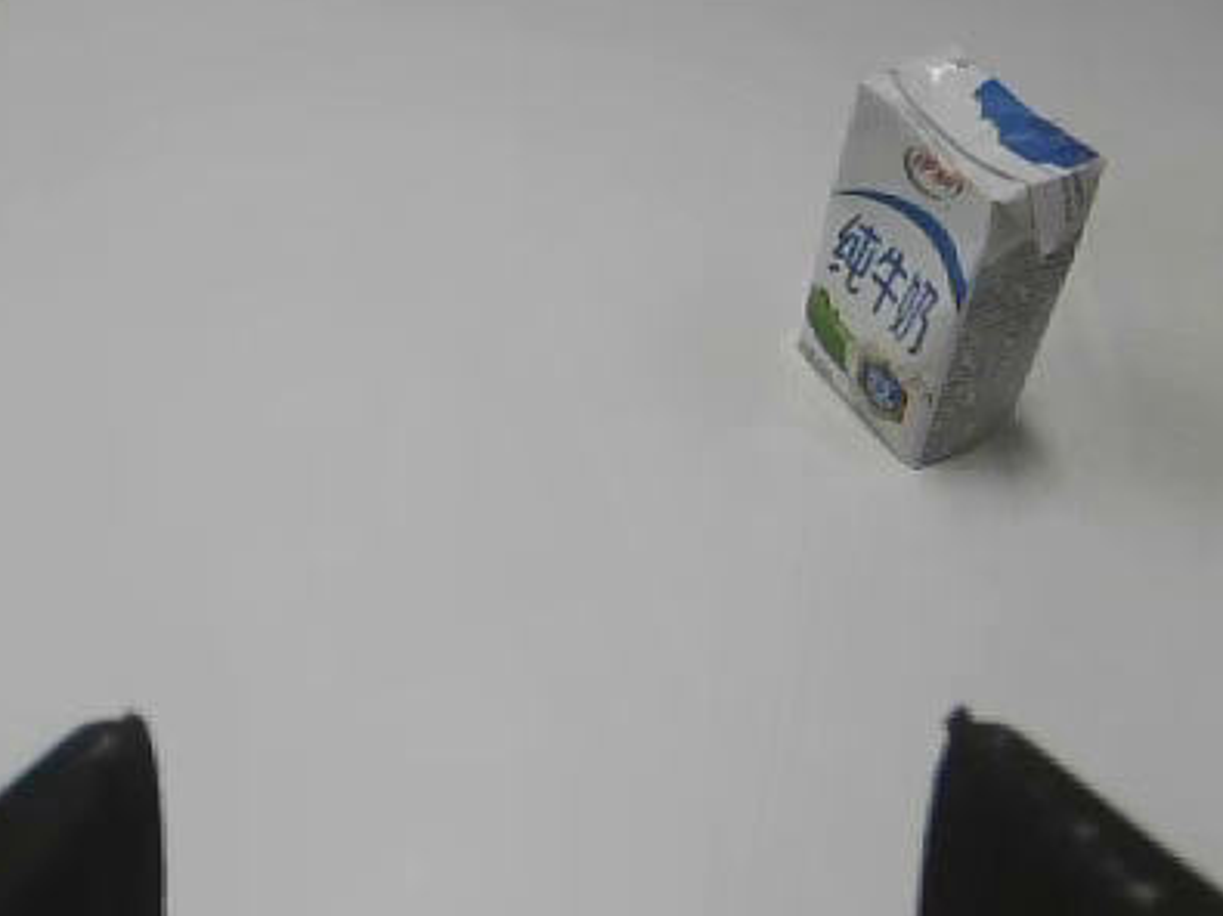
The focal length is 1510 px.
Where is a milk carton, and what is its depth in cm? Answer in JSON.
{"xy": [961, 190], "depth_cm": 42.1}
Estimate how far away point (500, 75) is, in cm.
64.7
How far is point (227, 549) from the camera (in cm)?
45.2
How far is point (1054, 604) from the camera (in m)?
0.442
